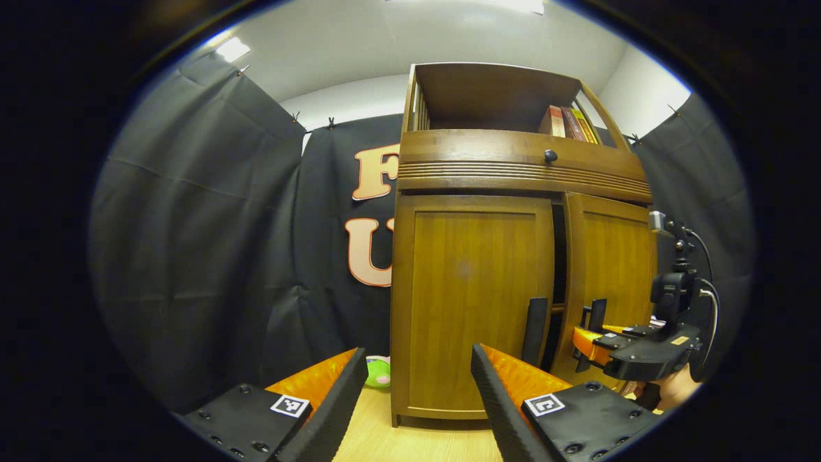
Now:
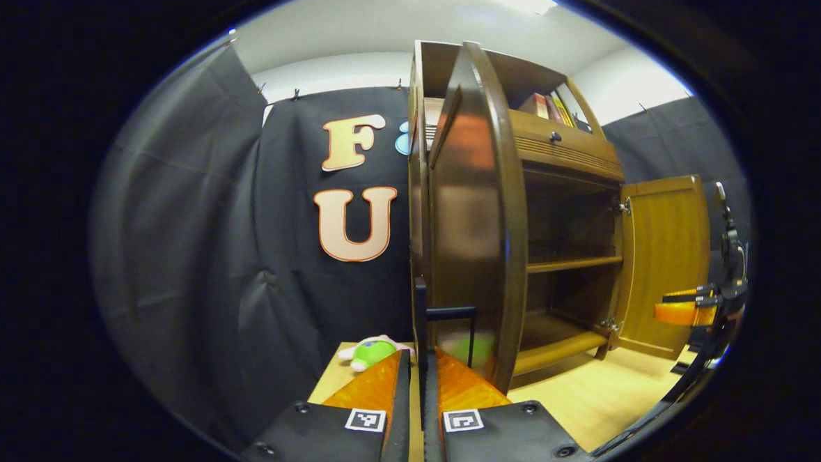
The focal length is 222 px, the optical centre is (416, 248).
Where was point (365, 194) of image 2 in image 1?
[389, 223]
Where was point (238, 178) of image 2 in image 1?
[279, 205]
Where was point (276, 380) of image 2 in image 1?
hidden
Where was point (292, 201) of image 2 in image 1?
[328, 227]
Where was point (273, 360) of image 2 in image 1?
[295, 362]
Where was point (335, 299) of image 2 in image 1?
[359, 316]
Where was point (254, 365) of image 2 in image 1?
[276, 363]
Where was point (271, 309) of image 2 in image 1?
[300, 319]
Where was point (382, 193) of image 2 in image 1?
hidden
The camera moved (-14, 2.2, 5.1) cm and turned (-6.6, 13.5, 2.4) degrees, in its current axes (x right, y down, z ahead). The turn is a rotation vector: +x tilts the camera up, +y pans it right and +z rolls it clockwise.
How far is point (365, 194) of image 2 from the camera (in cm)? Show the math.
Match in image 1: (389, 223)
Lens distortion: too large to triangulate
Estimated depth ≈ 82.8 cm
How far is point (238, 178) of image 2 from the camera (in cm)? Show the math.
Match in image 1: (279, 205)
Lens distortion: too large to triangulate
Estimated depth ≈ 63.9 cm
